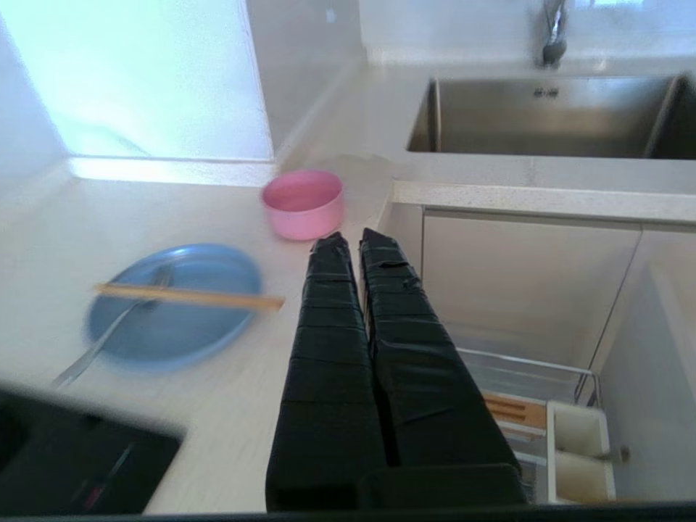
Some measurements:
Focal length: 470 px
Find the distance between point (667, 272) and the camera. Measure in mm.
Roughly 738 mm

Find the distance between the plate at (176, 319) and the camera. Measure in mm.
Roughly 542 mm

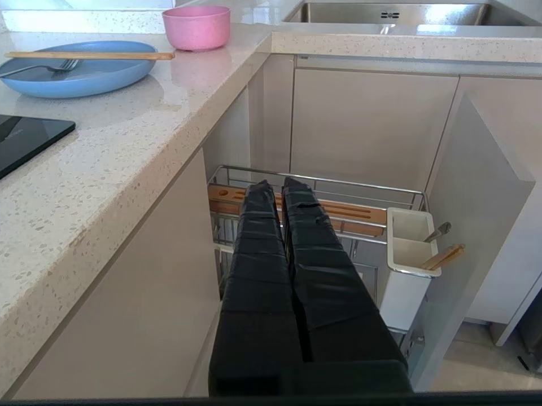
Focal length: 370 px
Find the distance between the pale-blue plate at (81, 82) and the camera. Measure in mm.
Roughly 410 mm

Find the distance between the pull-out dish rack at (352, 210) and the camera. Measure in mm.
Roughly 710 mm

